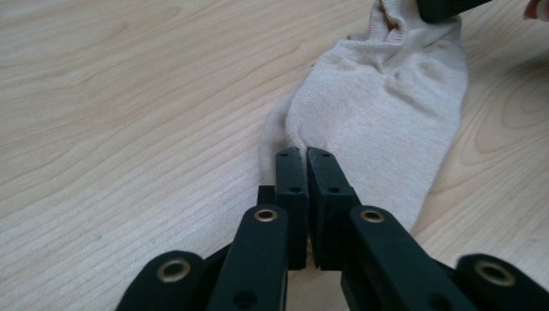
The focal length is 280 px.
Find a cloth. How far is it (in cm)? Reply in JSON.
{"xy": [372, 109], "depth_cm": 16.3}
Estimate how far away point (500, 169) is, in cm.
15.4
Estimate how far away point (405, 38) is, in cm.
17.6
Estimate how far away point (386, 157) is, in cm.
14.1
